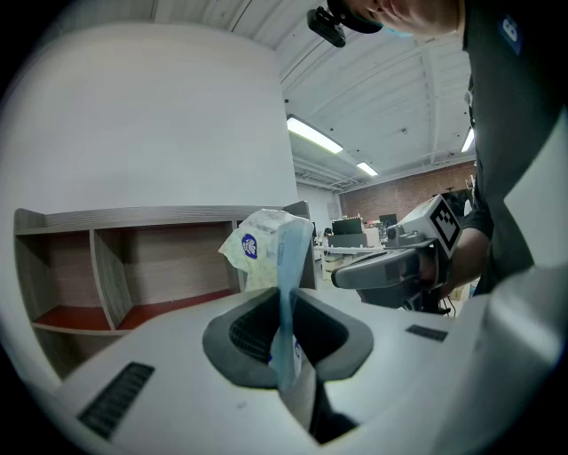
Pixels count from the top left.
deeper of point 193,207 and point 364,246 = point 364,246
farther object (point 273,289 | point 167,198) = point 167,198
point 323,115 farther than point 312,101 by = 27.3 cm
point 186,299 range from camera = 29.9 cm
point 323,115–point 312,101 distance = 35.2 cm
